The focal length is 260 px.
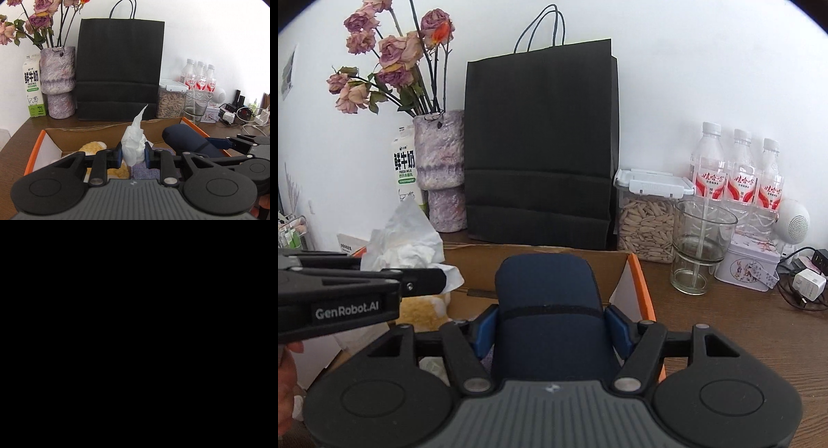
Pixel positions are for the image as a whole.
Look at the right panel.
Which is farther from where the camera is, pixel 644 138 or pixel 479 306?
pixel 644 138

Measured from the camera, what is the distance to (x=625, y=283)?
0.811ft

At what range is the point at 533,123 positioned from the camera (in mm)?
348

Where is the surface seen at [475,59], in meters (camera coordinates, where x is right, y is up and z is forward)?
(-0.167, 0.403, 0.418)

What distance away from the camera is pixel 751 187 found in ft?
1.060

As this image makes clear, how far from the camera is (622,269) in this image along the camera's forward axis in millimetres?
267

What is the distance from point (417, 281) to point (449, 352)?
0.084 metres

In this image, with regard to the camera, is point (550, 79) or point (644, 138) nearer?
point (550, 79)

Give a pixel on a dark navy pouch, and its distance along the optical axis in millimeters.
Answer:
(549, 304), 123 millimeters

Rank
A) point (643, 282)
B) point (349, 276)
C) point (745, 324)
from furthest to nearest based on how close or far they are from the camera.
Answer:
1. point (745, 324)
2. point (643, 282)
3. point (349, 276)

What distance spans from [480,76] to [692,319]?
1.552 feet

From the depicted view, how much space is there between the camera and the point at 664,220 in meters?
0.345

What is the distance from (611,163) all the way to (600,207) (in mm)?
65

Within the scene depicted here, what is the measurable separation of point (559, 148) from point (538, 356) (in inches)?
12.29

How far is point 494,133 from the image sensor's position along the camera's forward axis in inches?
14.75

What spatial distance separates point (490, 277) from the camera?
298 mm

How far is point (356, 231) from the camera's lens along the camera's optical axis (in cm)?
84.2

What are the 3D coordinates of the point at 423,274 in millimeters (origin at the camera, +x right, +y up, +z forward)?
(-79, -15, 140)
